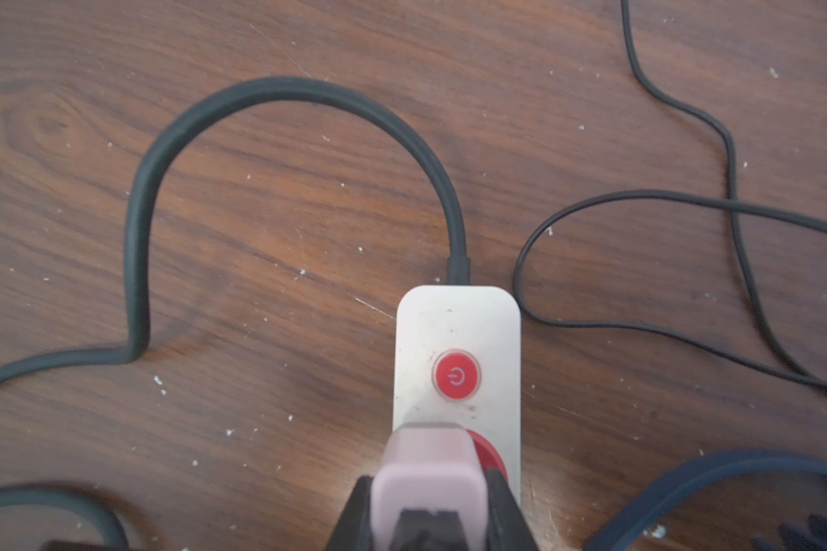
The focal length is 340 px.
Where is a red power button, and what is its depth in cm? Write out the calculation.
Pixel: (457, 369)
Edge pixels: (434, 375), (479, 375)
Span in the image = 479 - 434 = 45 px
Real span: about 1.3 cm
Depth = focal length * real span / span in the image = 340 * 1.3 / 45 = 9.8 cm
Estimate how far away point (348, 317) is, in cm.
14.0
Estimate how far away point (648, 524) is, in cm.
12.0
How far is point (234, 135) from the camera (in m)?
0.152
